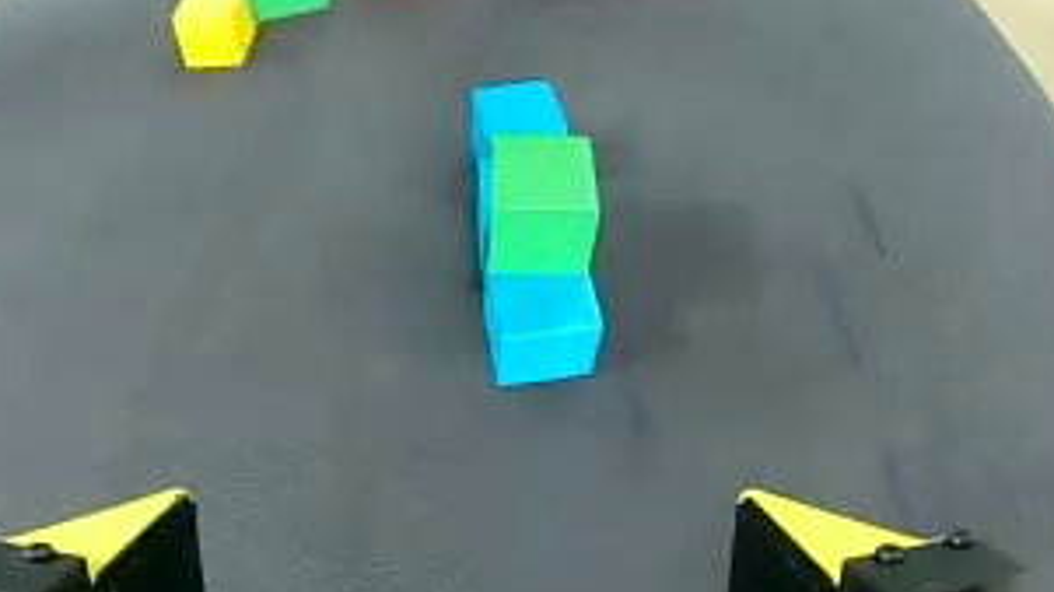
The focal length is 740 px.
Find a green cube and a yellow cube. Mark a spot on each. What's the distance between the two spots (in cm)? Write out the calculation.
Green cube: pixel (544, 232), depth ≈ 20.6 cm
Yellow cube: pixel (215, 26), depth ≈ 31.7 cm
Gap in the image plane ≈ 17.4 cm
Depth gap = 31.7 - 20.6 = 11.1 cm
Distance = sqrt(gap in the image plane^2 + depth gap^2) = sqrt(17.4^2 + 11.1^2) = 20.6 cm
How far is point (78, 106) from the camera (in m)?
0.318
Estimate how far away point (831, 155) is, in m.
0.299
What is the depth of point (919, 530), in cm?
19.4
